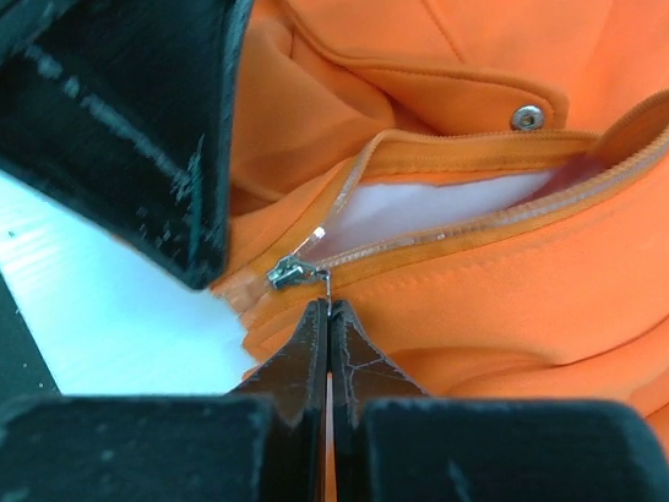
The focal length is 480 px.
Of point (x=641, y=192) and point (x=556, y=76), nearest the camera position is point (x=641, y=192).
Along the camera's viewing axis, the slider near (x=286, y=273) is 14.6 cm out.
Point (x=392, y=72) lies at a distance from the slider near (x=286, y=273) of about 11.2 cm.
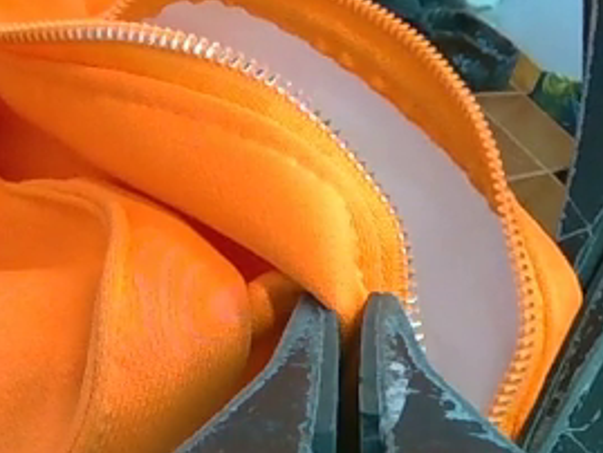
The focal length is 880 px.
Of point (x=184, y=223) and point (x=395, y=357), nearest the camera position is point (x=395, y=357).
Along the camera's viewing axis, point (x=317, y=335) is 12.0 cm out.
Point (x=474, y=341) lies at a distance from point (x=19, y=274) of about 8.0 cm.
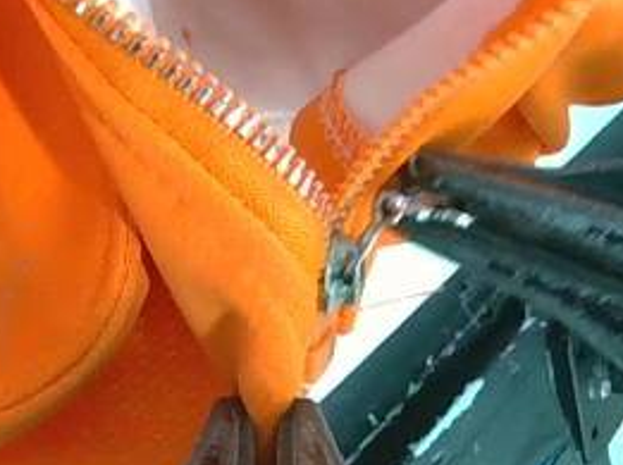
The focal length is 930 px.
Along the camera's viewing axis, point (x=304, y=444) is 11.6 cm out.
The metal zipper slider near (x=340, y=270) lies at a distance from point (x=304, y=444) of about 2.9 cm.
